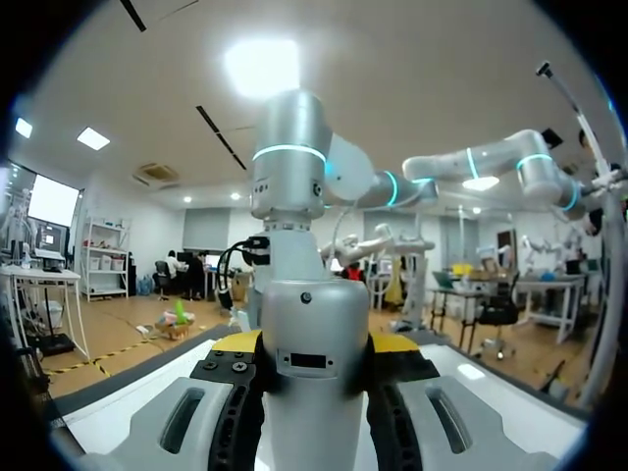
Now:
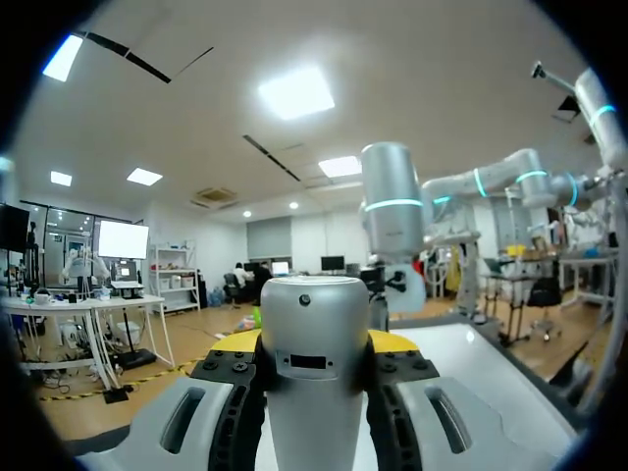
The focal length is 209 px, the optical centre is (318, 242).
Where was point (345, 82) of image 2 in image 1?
[318, 66]
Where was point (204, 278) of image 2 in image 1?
[135, 262]
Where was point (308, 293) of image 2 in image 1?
moved
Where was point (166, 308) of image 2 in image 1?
[93, 291]
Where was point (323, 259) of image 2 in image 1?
hidden
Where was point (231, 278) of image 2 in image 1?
[162, 266]
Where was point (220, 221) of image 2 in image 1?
[159, 203]
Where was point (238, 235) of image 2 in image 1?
[176, 221]
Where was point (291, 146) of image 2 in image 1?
[243, 127]
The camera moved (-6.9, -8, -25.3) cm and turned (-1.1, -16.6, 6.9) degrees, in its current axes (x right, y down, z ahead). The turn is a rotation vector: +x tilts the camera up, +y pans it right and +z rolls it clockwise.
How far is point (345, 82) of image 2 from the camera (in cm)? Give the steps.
In image 1: (318, 66)
Lens distortion: too large to triangulate
Depth by eye ≈ 156.5 cm
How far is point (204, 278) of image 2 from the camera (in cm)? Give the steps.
In image 1: (135, 262)
Lens distortion: too large to triangulate
Depth by eye ≈ 469.2 cm
